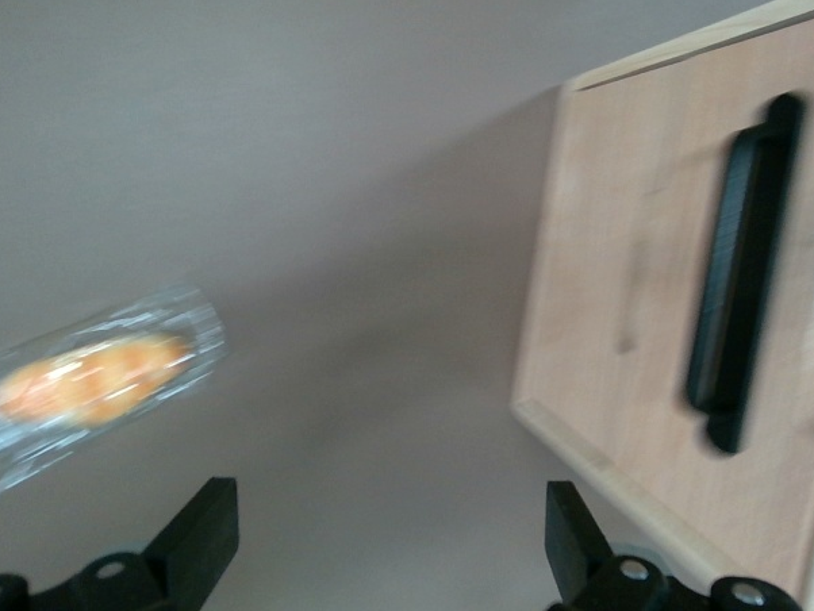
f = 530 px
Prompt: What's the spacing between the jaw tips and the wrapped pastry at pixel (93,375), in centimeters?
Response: 35.3 centimeters

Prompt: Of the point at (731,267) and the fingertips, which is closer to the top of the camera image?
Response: the point at (731,267)

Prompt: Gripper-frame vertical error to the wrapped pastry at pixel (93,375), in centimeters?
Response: 5.3 centimeters down

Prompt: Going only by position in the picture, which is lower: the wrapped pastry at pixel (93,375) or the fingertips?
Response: the fingertips

